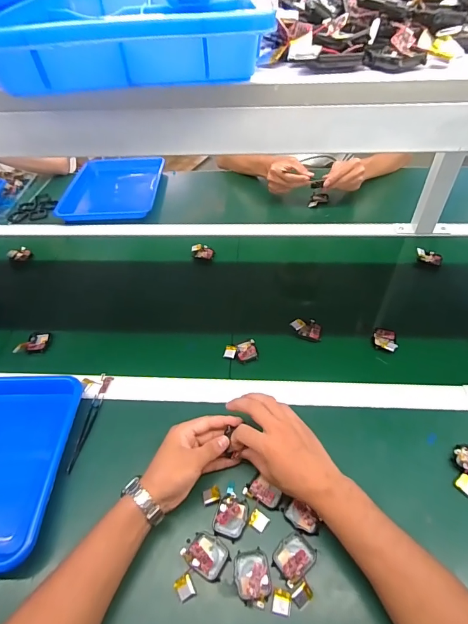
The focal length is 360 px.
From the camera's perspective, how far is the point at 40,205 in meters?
0.951

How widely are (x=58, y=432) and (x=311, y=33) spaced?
535 mm

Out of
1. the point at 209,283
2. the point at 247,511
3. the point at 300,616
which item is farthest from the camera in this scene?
the point at 209,283

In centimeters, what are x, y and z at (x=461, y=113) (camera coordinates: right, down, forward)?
(18.1, -15.8, 29.0)

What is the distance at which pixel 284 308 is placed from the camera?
1298 millimetres

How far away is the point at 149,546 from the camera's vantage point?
16.75 inches

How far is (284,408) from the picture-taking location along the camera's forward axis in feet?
1.524

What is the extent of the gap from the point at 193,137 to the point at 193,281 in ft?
1.663

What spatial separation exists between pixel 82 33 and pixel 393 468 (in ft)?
1.805

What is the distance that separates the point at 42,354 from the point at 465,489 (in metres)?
0.652

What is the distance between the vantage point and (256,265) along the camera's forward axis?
4.212ft

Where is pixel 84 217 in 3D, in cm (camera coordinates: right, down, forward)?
(-37.7, -23.8, 91.5)

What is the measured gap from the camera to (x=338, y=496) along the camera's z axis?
0.396 meters

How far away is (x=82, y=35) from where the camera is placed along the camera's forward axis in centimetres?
24.5

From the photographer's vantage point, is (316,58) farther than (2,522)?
No

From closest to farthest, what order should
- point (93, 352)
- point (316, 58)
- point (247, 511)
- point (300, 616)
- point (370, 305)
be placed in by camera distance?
point (316, 58), point (300, 616), point (247, 511), point (93, 352), point (370, 305)

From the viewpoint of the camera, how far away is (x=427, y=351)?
58.1cm

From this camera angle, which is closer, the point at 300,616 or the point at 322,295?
the point at 300,616

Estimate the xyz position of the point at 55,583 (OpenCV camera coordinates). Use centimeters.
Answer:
(-17.6, 26.7, 35.8)

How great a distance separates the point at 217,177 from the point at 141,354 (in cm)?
64.0

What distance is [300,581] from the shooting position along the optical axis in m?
0.392

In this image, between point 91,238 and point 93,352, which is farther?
point 91,238

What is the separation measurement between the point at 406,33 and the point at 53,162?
1017 mm
